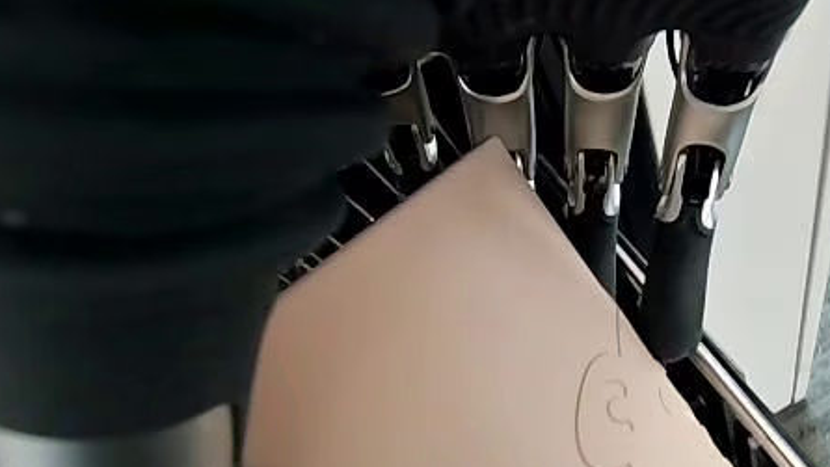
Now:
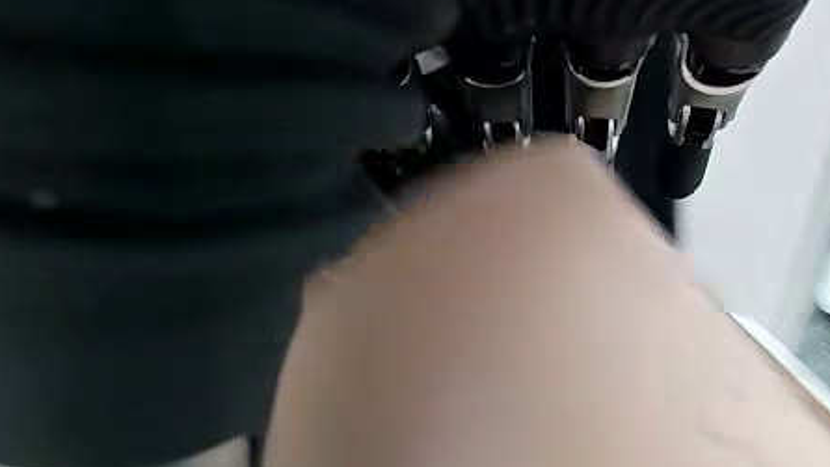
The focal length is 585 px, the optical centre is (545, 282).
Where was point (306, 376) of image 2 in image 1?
hidden
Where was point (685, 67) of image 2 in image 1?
on the gripper
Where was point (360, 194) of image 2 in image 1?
on the gripper
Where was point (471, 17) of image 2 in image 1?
on the gripper
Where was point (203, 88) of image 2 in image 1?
on the gripper
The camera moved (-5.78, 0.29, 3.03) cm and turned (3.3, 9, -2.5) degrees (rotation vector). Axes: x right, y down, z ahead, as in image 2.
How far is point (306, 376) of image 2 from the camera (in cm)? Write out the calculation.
Same point in image 1: hidden, so can't triangulate
Depth by eye ≈ 10.7 cm
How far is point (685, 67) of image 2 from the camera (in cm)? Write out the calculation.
Same point in image 1: it moves with the camera, so can't triangulate
Depth by eye ≈ 11.2 cm
